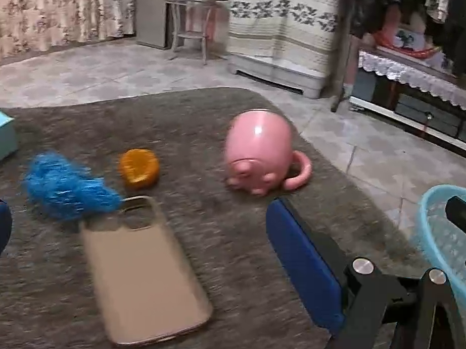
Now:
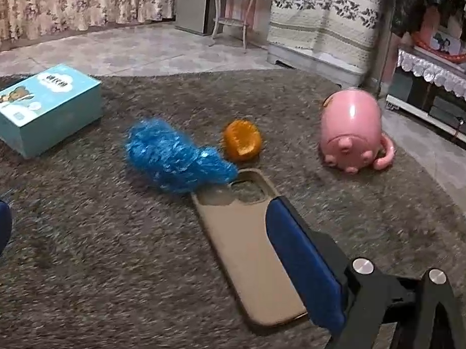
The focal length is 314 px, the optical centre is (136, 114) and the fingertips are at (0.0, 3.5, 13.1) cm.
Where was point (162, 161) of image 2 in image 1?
[49, 193]
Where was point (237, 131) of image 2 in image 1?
[132, 159]
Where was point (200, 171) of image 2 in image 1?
[84, 200]
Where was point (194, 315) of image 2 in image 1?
[62, 329]
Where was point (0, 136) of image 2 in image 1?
out of view
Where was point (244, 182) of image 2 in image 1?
[138, 209]
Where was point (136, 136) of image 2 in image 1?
[33, 169]
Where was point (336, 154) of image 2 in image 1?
[237, 177]
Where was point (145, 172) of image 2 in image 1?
[39, 201]
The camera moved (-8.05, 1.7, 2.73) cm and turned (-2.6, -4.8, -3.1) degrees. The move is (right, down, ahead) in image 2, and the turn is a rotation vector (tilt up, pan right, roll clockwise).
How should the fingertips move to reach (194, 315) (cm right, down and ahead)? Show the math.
In image 1: (62, 329)
Lens distortion: too large to triangulate
Depth ≈ 16.2 cm
Right of the camera ≈ 3.6 cm
Down from the camera ≈ 12.5 cm
From the fingertips = (right, down, depth) - fingertips = (3.6, 12.5, 16.2) - (0.0, 3.5, 13.1) = (3.6, 9.0, 3.1) cm
Between the fingers? no
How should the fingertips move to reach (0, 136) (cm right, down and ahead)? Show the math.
In image 1: out of view, so can't triangulate
Depth ≈ 31.4 cm
Right of the camera ≈ -14.6 cm
Down from the camera ≈ 2.4 cm
From the fingertips = (right, down, depth) - fingertips = (-14.6, 2.4, 31.4) - (0.0, 3.5, 13.1) = (-14.6, -1.1, 18.3) cm
Between the fingers? no
